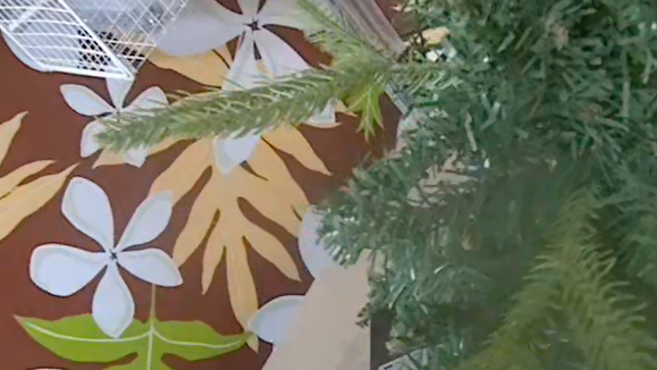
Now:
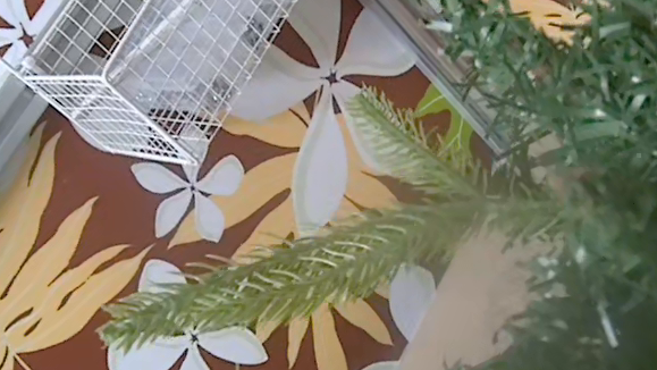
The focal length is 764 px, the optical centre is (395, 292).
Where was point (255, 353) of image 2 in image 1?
[171, 276]
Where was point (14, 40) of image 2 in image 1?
out of view
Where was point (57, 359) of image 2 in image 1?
out of view
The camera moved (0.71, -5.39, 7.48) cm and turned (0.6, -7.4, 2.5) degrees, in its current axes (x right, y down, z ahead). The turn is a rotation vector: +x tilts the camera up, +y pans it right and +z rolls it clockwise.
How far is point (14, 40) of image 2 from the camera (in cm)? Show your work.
Same point in image 1: out of view, so can't triangulate
Depth by eye ≈ 58.8 cm
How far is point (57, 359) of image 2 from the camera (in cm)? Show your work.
Same point in image 1: out of view, so can't triangulate
Depth by eye ≈ 63.1 cm
